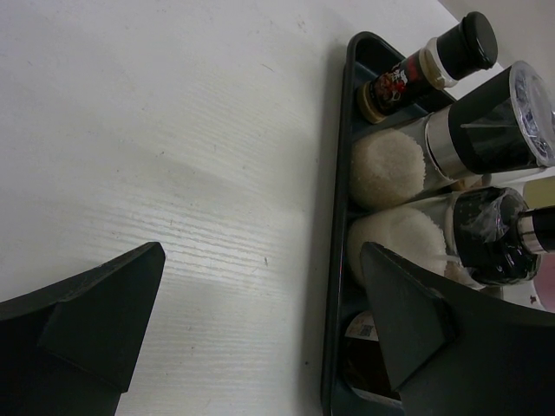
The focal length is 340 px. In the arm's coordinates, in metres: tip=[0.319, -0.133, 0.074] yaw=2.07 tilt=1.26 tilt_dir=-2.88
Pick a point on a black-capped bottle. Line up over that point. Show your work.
Black-capped bottle: pixel (425, 65)
Where the gripper would land: (201, 266)
Gap right in the image ≈ 0.138 m
Gap up in the image ≈ 0.156 m
Image right, in the arm's axes = (cos(yaw), sin(yaw)) = (cos(2.07), sin(2.07)) = (-0.479, 0.878)
Image up, in the arm's axes = (-sin(yaw), cos(yaw)) = (-0.878, -0.479)
Move = gap right × image right + gap up × image up = 0.138 × (-0.479, 0.878) + 0.156 × (-0.878, -0.479) = (-0.203, 0.046) m
Goal = tip + move = (0.319, -0.133) + (-0.203, 0.046) = (0.116, -0.087) m
Distance to move = √((-0.203)² + 0.046²) = 0.208 m
Already lined up (within 0.02 m)? 0.208 ≥ 0.02, so no
